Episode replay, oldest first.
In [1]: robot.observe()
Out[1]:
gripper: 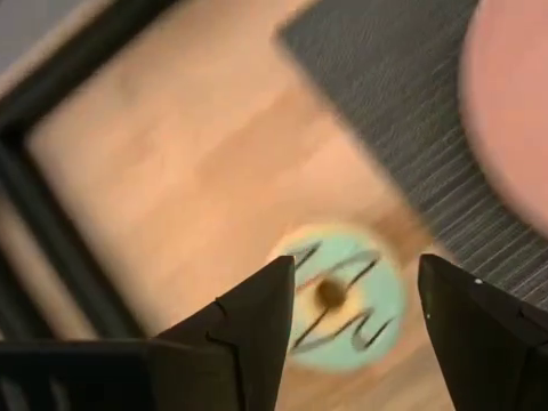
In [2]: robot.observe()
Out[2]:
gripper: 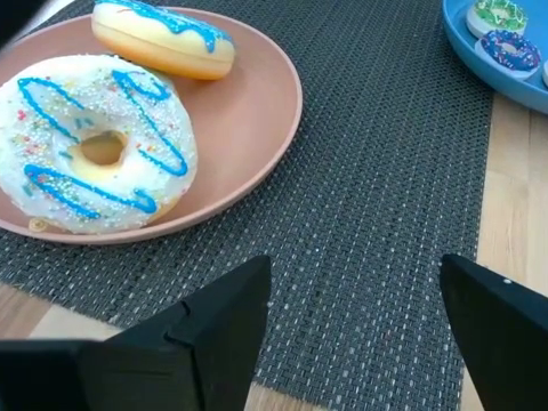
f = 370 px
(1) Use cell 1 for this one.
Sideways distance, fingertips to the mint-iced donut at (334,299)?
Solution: 0.5 cm to the left
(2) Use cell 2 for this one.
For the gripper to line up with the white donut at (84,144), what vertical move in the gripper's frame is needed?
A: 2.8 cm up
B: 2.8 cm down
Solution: A
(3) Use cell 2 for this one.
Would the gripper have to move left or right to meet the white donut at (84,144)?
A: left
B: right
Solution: A
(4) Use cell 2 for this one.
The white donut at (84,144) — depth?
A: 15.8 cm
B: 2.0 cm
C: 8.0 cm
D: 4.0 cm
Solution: A
